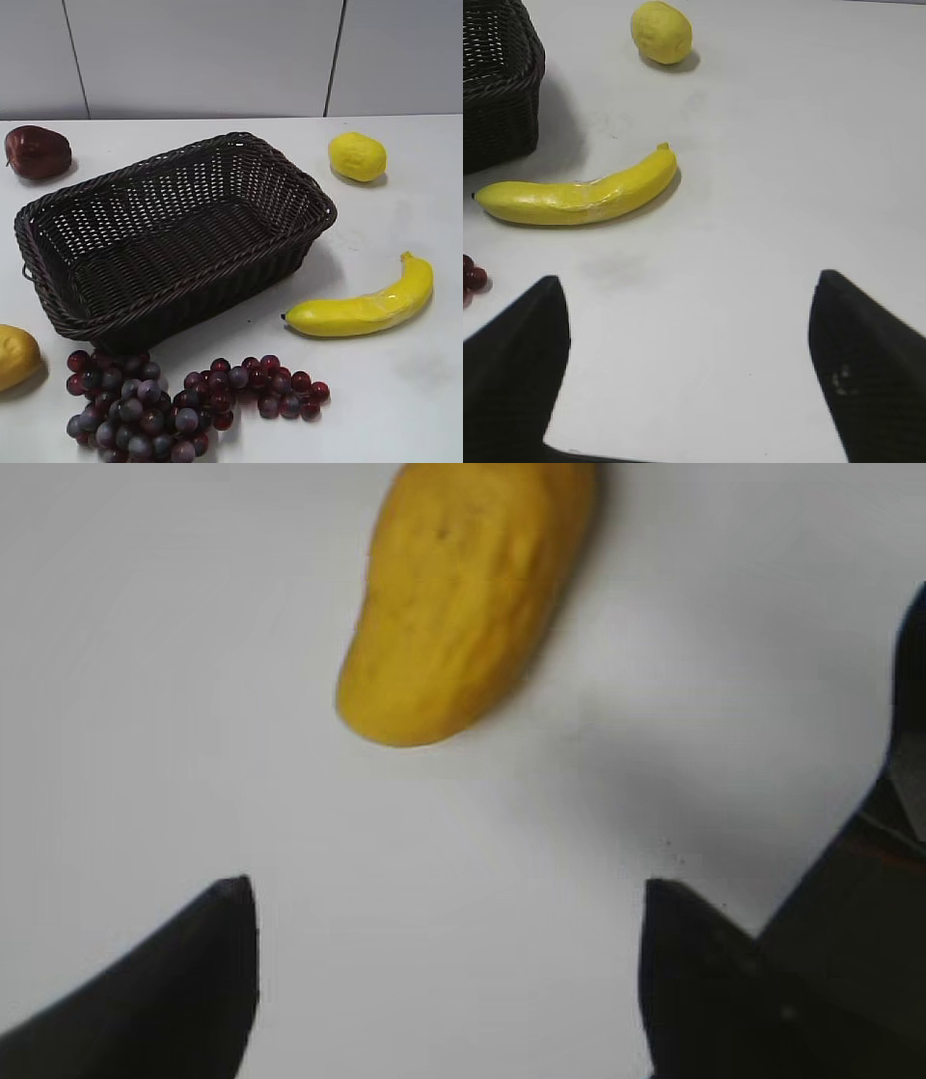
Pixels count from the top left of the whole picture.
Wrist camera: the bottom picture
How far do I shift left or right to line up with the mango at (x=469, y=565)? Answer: right by 9mm
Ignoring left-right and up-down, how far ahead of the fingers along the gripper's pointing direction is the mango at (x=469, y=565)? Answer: 134mm
